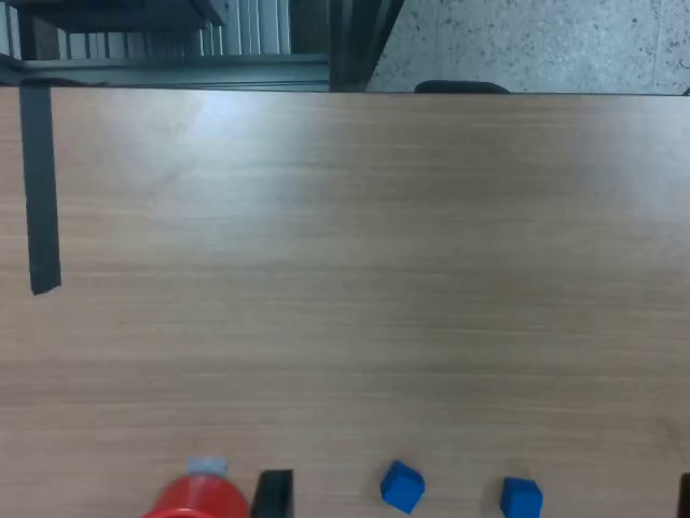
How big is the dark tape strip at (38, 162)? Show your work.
True size ≈ 15.7 cm
Endpoints: (34, 84), (46, 292)
Apparent size = √((46 − 34)² + (292 − 84)²) = 208 px
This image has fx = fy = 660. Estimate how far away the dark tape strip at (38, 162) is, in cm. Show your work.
Depth = focal length × true size / apparent size = 660 × 15.7 / 208 = 49.8 cm
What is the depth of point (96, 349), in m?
0.523
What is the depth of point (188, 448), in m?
0.536
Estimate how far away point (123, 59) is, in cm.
105.2
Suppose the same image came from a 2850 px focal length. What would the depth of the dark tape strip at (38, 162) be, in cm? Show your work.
Depth = focal length × true size / apparent size = 2850 × 15.7 / 208 = 215.1 cm
